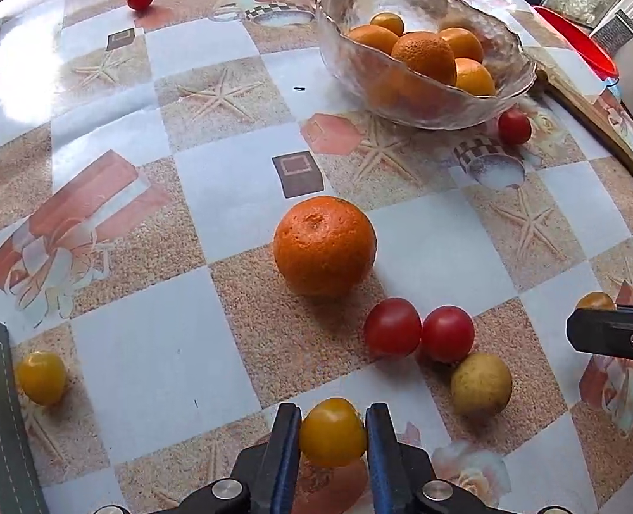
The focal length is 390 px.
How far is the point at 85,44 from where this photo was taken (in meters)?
0.21

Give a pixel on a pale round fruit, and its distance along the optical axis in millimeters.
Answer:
(482,384), 129 millimeters

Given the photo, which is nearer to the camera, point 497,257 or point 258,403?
point 258,403

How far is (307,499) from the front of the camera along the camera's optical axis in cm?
12.5

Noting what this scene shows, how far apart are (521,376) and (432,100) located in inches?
5.28

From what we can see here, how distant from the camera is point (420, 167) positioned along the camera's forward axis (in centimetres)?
19.6

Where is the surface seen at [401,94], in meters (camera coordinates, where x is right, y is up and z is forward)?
(0.038, 0.077, 0.169)

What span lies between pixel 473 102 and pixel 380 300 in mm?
103

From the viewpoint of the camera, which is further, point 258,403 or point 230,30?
point 230,30

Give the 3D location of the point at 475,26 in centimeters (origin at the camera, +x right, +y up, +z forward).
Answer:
(10.2, 16.0, 21.5)

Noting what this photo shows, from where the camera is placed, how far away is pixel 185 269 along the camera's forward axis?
0.513 feet

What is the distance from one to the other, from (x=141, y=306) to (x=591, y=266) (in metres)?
0.24

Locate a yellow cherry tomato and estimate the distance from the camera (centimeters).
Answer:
[333, 432], 10.2 centimeters

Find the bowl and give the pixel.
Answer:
(349, 28)

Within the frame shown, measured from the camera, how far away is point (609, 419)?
0.15m

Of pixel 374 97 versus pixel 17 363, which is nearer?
pixel 17 363

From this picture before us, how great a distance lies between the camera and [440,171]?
0.20m

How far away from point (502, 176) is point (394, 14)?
0.416 ft

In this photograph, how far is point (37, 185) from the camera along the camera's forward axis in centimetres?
16.5

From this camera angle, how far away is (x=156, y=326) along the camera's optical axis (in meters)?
0.14
